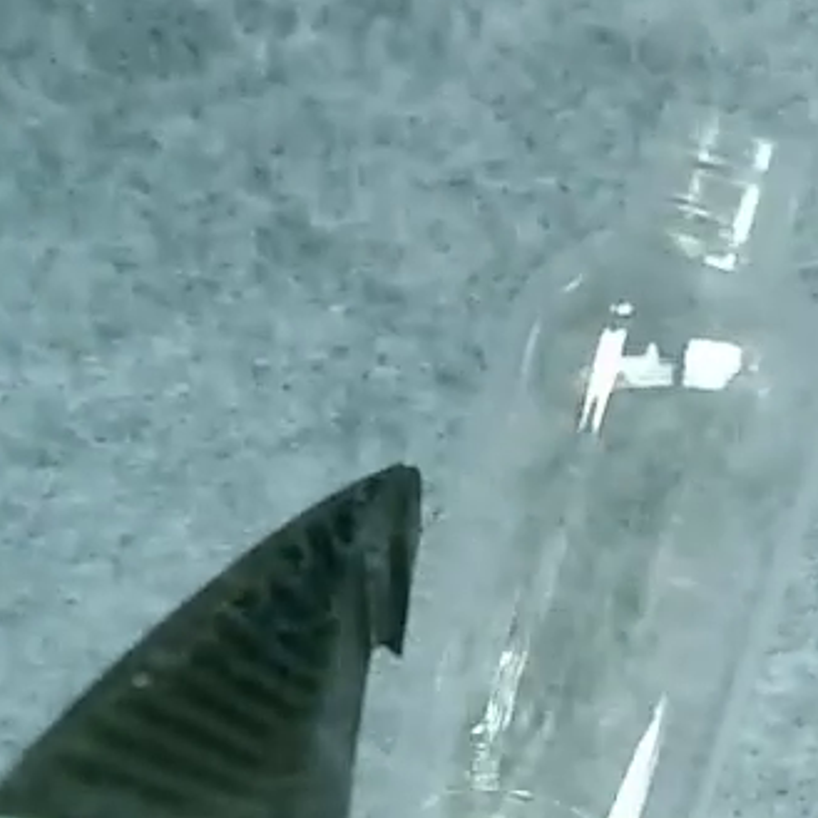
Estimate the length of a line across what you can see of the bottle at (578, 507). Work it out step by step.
Real size ≈ 5.0 cm
Edges: (456, 467), (783, 576)
Size in pixels = √((783 - 456)² + (576 - 467)²) = 345 px
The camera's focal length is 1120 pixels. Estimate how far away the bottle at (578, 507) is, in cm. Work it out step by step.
Depth = focal length · real size / size in pixels = 1120 · 5.0 / 345 = 16.2 cm
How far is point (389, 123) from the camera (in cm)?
14.1
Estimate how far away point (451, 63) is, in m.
0.140
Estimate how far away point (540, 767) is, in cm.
16.4
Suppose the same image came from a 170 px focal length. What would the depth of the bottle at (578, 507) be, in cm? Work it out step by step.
Depth = focal length · real size / size in pixels = 170 · 5.0 / 345 = 2.5 cm
